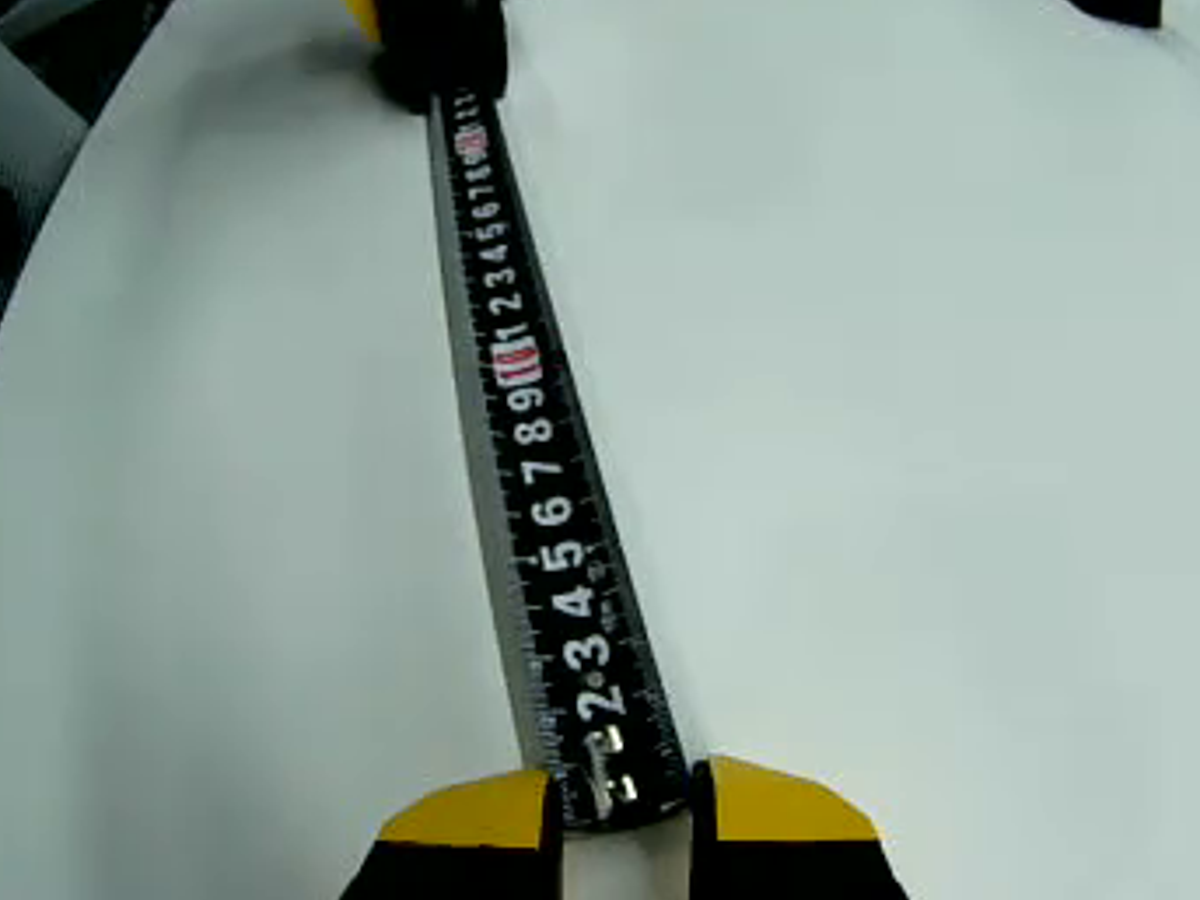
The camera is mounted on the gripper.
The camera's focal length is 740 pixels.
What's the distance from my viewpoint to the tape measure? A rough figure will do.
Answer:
Estimated at 14 centimeters.
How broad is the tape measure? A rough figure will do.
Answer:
Probably around 3 centimeters.
